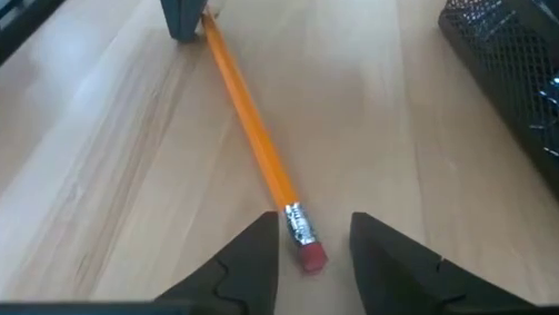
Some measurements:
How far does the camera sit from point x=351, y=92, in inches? It's 6.0 inches away.
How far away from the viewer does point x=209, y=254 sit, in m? Approximately 0.109 meters.
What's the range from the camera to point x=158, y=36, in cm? Close to 18.3 centimeters.
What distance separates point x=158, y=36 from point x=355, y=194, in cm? Just about 12.8 centimeters.
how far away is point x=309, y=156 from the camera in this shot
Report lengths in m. Looks like 0.132 meters.
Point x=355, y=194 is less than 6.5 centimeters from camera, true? no
